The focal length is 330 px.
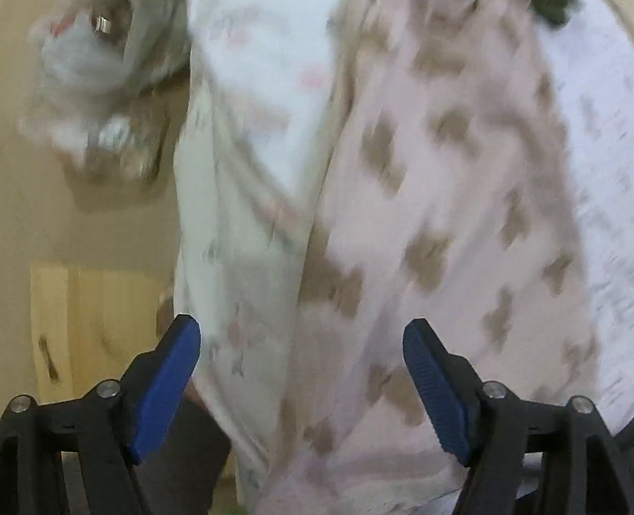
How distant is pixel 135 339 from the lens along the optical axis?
1.683 ft

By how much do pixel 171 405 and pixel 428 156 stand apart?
18.5 cm

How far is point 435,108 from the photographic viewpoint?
7.88 inches

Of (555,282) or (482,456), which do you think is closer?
(482,456)

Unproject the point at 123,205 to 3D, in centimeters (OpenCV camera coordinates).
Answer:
(-38.3, -9.9, 58.1)

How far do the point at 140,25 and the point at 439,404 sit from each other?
67.0 centimetres

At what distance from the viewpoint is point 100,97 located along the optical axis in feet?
1.627

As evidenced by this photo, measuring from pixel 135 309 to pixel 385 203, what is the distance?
506 millimetres

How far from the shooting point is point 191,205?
9.99 inches

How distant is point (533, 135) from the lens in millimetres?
228

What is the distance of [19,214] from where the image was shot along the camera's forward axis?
1.729 ft

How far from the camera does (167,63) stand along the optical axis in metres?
0.516

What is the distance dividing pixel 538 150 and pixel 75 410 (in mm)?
324

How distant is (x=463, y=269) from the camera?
0.627ft

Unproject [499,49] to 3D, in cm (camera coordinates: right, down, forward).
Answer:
(17.3, -18.8, 23.1)

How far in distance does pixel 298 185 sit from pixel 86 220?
593 millimetres

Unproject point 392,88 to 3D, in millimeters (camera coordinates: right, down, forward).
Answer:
(48, -103, 184)

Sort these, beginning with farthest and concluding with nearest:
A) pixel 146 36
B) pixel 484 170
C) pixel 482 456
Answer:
pixel 146 36 > pixel 484 170 > pixel 482 456

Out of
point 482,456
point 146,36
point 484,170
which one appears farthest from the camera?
point 146,36

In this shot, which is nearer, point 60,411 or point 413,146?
point 60,411

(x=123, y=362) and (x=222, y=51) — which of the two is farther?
(x=123, y=362)

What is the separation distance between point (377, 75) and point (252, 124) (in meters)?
0.083

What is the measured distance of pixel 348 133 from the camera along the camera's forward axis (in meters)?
0.174
